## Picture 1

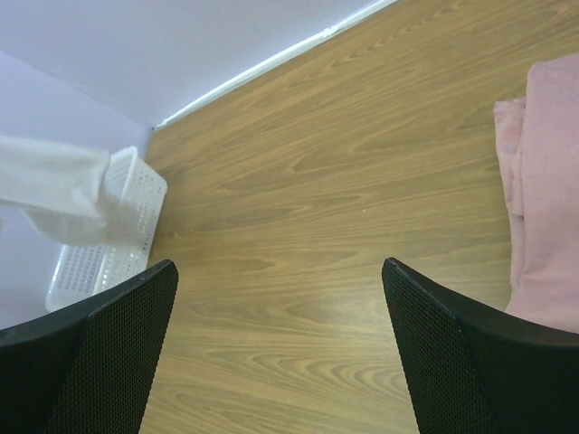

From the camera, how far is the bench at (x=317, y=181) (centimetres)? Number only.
50.6

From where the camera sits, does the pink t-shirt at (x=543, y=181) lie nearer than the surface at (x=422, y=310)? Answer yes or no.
No

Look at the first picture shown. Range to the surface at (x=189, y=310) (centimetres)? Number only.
60.0

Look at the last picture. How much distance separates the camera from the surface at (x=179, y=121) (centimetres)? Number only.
88.4

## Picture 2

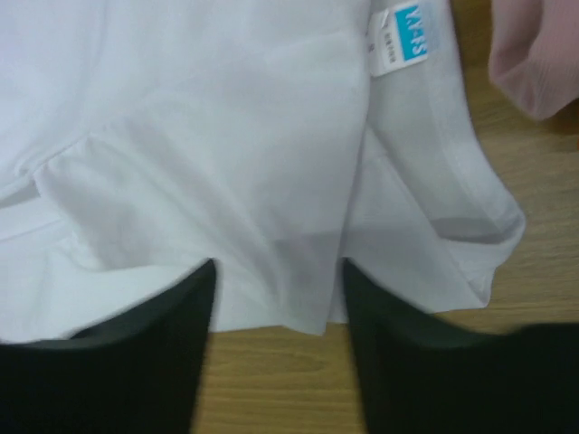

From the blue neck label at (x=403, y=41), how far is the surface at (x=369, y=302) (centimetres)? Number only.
11.9

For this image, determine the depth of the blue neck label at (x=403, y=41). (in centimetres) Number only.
15.4

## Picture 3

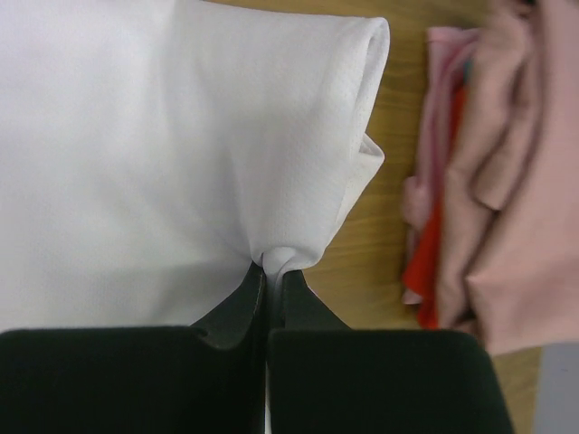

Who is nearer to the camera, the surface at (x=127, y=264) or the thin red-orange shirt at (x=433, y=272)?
surface at (x=127, y=264)

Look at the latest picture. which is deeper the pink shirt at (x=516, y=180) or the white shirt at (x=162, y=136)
pink shirt

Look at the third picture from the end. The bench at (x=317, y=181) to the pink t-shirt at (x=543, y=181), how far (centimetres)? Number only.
29.9

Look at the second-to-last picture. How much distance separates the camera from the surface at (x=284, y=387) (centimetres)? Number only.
21.8

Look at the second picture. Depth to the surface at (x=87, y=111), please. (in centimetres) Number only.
21.1

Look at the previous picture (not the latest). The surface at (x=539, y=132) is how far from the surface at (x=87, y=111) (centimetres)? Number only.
23.7

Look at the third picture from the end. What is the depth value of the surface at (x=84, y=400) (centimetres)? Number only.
8.3

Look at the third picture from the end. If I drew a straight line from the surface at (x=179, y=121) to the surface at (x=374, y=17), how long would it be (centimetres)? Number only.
53.5

